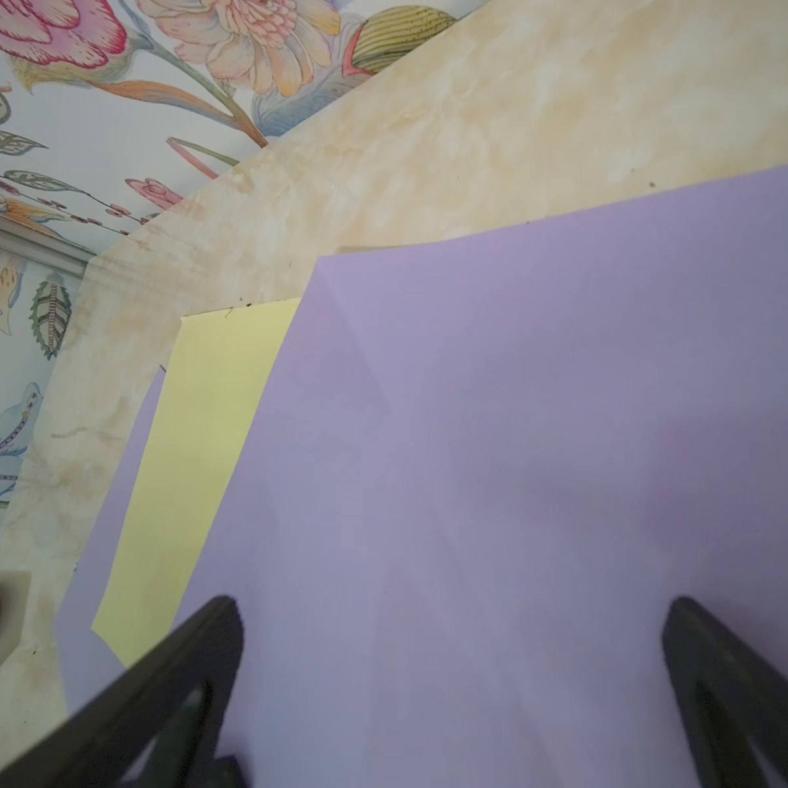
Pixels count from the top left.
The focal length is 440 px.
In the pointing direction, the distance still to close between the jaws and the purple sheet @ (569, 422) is 3.9 cm.
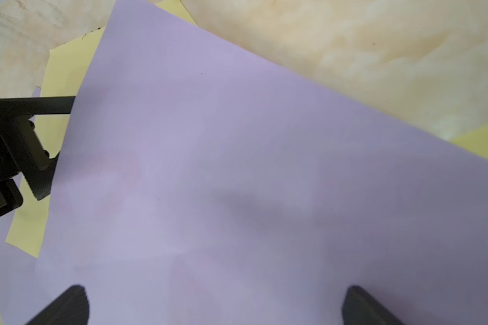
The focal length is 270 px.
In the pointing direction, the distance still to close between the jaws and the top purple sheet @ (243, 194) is 4.0 cm.
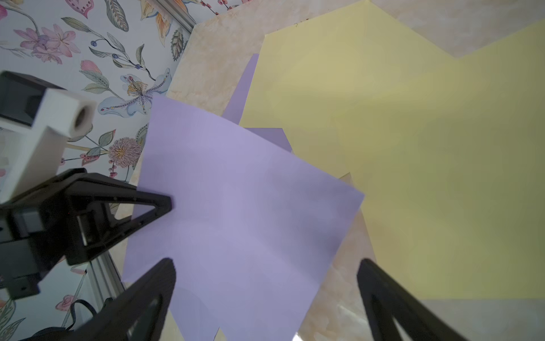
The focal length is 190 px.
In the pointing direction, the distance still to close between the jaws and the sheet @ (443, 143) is 11.5 cm.
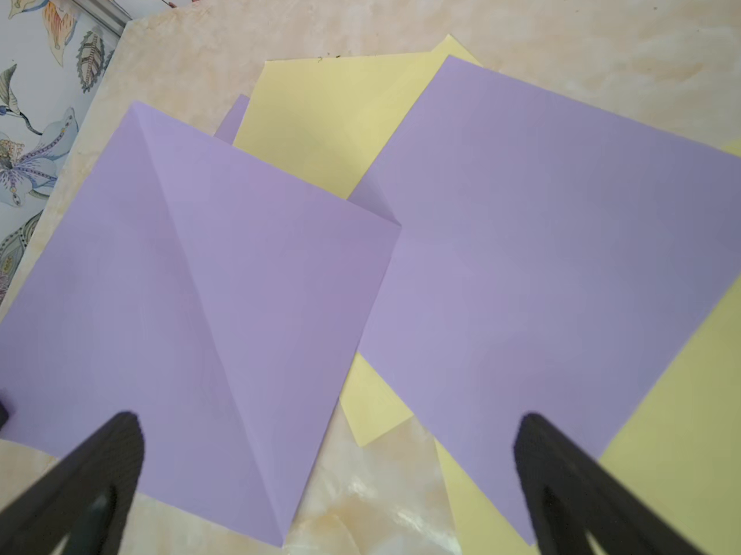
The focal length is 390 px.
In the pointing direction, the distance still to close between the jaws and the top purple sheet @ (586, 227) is 12.7 cm.
